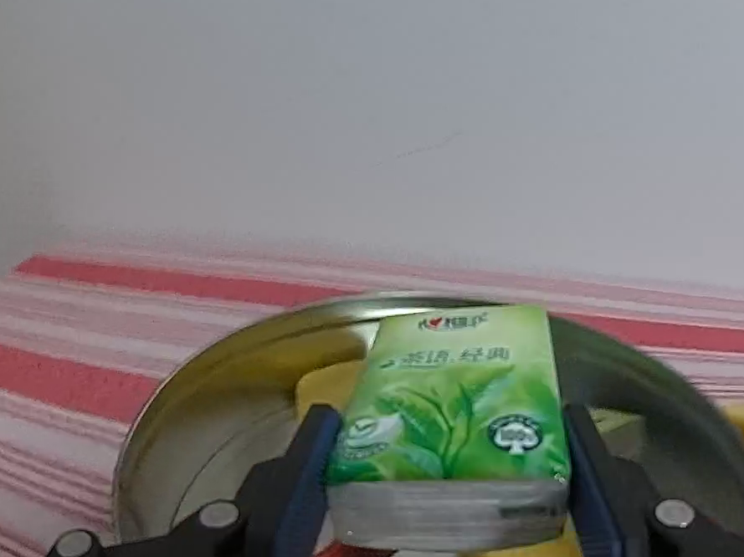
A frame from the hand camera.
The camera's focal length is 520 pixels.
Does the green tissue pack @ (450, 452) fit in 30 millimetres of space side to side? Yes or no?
no
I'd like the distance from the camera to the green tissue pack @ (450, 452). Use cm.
approx. 10 centimetres
